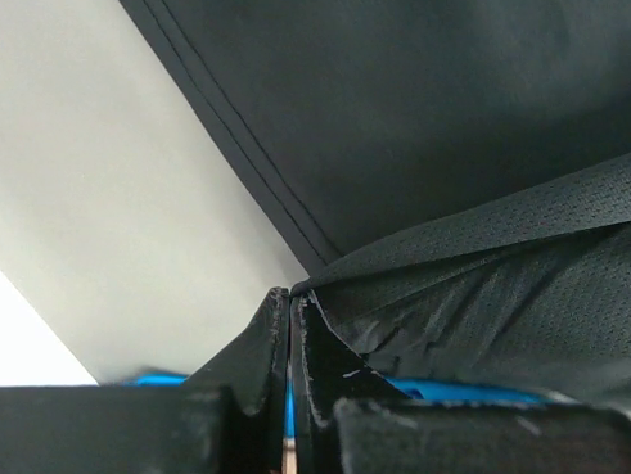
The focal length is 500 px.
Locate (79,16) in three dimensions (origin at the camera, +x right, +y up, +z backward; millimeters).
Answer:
(-70, 66, -144)

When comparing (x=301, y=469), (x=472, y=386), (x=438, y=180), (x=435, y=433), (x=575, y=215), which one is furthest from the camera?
(x=472, y=386)

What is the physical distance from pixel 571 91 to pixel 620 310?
5.9 cm

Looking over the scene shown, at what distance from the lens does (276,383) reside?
8.0 cm

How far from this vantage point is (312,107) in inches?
5.52

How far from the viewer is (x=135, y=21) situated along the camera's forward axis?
0.14m

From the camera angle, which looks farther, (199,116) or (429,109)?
(199,116)

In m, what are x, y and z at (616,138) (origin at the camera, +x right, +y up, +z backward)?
(0.071, 0.024, -0.122)

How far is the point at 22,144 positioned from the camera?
0.18 meters

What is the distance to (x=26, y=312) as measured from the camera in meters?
0.25

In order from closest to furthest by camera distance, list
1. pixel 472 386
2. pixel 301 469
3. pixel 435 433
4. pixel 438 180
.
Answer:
pixel 435 433 → pixel 301 469 → pixel 438 180 → pixel 472 386

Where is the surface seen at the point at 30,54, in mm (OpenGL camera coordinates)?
(-93, 59, -157)

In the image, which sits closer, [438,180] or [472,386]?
[438,180]

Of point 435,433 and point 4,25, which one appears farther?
point 4,25

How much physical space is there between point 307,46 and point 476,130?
0.160ft

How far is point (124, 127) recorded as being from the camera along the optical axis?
16.4cm

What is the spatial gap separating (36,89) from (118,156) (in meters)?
0.04

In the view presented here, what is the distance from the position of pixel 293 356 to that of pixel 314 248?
77mm

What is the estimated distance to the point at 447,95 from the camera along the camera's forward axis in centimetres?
12.8

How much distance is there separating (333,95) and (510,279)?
0.235 feet

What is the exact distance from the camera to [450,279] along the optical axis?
0.488 ft

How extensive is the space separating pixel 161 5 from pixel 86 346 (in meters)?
0.18

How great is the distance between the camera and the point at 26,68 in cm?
16.1
